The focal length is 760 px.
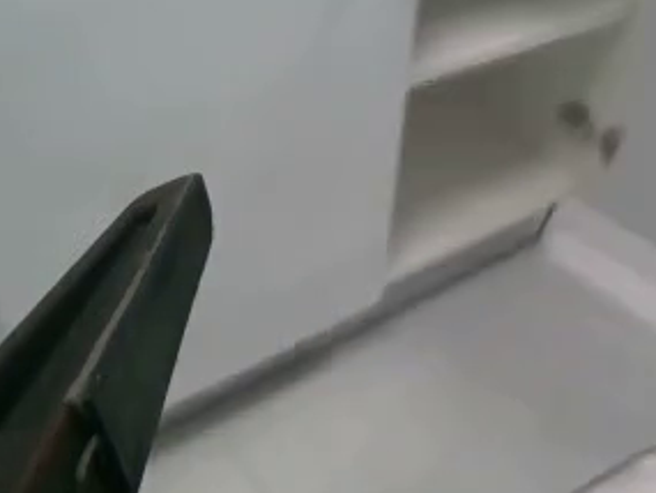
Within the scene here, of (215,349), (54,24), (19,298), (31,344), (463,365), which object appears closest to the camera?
(31,344)

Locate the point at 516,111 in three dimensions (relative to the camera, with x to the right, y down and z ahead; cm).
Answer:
(28.9, -20.5, 111.9)

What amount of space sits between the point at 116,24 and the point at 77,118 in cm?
7.3

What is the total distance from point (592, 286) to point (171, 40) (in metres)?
0.790

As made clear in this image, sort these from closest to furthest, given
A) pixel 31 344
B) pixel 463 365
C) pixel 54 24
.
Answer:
pixel 31 344 → pixel 54 24 → pixel 463 365

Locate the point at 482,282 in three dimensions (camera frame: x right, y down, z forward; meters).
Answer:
(0.233, 0.053, 1.111)

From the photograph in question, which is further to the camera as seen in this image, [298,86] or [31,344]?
[298,86]

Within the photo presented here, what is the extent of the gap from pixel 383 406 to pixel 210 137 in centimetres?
47.5

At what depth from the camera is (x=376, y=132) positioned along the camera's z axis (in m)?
0.725

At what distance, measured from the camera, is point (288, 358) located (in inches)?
39.65

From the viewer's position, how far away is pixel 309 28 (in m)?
0.604

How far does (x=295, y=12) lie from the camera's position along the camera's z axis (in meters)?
0.588

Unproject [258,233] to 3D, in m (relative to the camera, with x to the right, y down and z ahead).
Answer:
(-0.061, -0.012, 0.724)

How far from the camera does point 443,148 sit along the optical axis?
1.128 meters

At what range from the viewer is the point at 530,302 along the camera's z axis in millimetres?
1086

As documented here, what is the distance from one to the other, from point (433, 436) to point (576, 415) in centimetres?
19.4

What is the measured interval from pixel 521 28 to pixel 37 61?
1.855 ft

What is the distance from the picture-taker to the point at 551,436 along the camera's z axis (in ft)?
3.067

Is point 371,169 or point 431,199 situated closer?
point 371,169

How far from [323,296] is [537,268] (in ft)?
1.426

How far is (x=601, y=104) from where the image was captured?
0.994m

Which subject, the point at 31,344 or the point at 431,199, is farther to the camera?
the point at 431,199

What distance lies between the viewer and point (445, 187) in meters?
1.066
